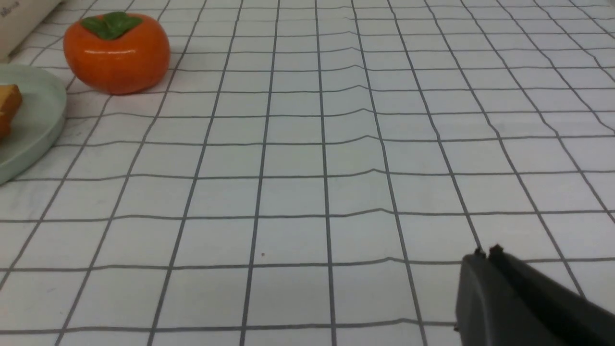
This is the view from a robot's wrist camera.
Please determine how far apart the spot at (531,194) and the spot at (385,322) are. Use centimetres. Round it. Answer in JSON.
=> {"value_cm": 15}
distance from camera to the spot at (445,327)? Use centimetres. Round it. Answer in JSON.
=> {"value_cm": 24}
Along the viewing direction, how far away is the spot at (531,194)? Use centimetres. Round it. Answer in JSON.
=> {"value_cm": 31}
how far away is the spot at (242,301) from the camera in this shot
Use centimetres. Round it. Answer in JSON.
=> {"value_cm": 25}
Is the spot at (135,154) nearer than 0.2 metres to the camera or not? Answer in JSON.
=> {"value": false}
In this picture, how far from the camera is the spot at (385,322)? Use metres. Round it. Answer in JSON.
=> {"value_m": 0.24}
